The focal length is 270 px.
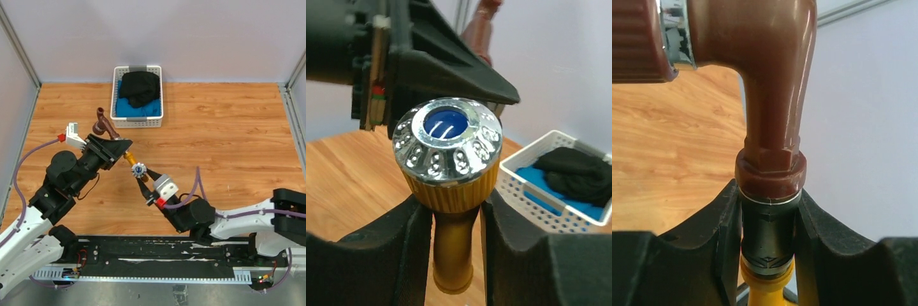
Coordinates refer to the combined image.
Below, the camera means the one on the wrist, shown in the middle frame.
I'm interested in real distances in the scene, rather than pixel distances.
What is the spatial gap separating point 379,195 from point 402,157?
1.444ft

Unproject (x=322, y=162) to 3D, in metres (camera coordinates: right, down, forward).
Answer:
(-0.272, 0.018, 0.554)

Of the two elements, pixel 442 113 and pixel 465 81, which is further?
pixel 465 81

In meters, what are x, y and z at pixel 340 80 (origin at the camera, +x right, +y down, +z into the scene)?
(-0.072, -0.044, 0.168)

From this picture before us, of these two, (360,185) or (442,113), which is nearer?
(442,113)

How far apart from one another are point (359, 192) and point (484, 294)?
0.912 ft

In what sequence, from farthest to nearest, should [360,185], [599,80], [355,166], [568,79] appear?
1. [568,79]
2. [599,80]
3. [355,166]
4. [360,185]

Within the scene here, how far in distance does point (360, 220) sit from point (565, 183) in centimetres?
39.8

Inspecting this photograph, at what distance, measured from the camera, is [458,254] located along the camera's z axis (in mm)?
121

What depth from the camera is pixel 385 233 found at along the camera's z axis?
0.079 metres

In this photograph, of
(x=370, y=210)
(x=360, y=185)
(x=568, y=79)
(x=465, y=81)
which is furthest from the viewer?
(x=568, y=79)

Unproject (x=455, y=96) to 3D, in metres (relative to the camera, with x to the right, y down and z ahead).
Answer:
(-0.002, -0.033, 0.161)

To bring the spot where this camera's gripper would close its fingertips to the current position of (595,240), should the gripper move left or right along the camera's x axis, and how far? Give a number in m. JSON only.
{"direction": "right", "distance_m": 0.018}

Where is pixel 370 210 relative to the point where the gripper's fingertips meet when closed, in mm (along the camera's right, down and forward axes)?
(-151, 80, 323)

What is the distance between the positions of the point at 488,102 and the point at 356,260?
0.138 meters

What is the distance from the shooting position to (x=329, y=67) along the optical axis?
15.8cm

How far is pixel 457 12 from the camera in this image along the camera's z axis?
2.607 ft

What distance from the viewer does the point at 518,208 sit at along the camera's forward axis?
1.741 ft

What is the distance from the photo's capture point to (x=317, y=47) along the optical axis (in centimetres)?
15.0

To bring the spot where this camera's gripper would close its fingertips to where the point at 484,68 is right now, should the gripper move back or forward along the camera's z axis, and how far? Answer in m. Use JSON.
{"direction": "forward", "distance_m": 0.029}

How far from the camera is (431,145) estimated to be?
91 mm

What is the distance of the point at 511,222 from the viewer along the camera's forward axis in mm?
88

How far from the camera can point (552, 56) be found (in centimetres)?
68.2

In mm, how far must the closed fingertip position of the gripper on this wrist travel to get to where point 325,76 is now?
101

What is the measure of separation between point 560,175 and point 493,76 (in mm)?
457

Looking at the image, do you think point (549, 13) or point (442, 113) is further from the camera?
point (549, 13)

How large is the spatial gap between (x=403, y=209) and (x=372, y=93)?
81 millimetres
